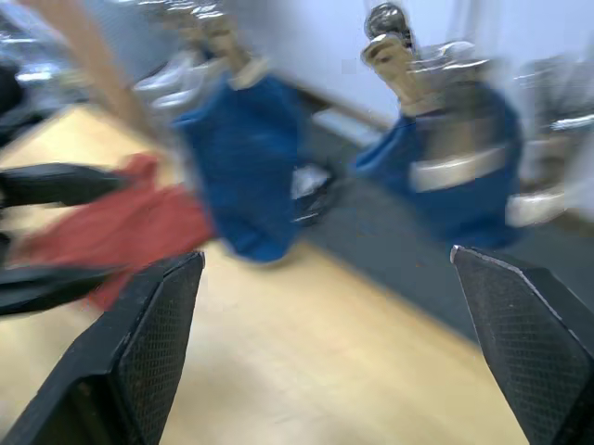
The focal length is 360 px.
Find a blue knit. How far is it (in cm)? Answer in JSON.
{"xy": [225, 127], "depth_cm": 26.6}
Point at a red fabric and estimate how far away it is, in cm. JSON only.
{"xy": [141, 224], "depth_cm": 42.7}
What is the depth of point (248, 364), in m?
0.32
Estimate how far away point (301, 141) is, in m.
0.29
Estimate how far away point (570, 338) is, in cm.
6.0
